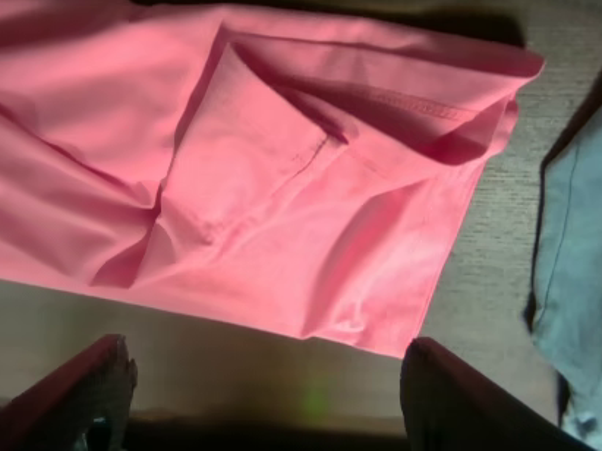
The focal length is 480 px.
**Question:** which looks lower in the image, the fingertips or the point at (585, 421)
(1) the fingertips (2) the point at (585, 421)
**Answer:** (2)

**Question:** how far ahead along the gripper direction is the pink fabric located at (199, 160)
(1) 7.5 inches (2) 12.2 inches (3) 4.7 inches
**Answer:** (3)

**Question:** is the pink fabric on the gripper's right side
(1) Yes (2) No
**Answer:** (2)

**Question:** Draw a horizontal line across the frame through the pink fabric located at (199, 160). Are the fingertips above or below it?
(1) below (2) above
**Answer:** (1)

